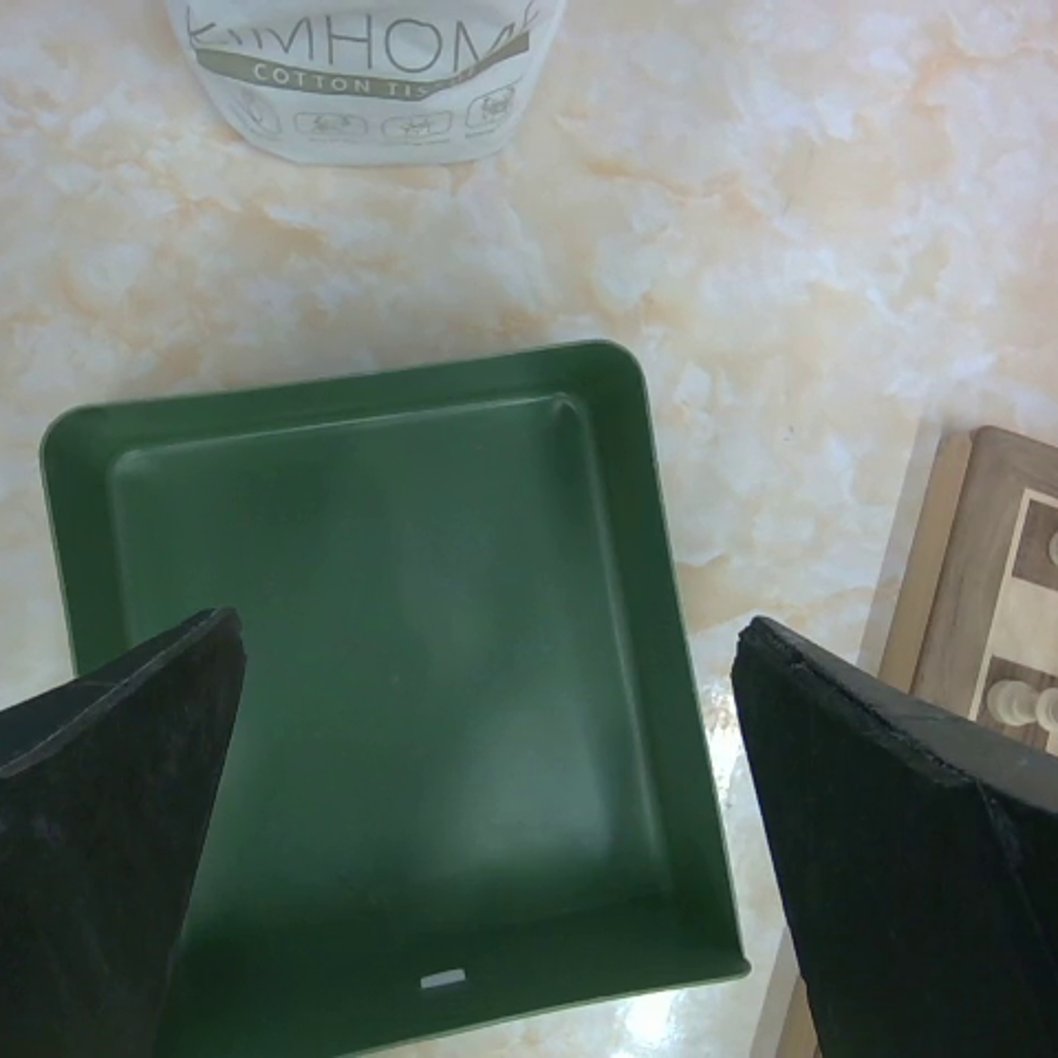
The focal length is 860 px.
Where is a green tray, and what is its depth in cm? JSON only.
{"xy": [468, 836], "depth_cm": 30.7}
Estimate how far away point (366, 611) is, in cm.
30.9
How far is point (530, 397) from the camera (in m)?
0.319
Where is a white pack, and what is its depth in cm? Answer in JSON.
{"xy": [336, 82], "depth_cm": 26.3}
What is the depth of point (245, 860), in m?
0.298
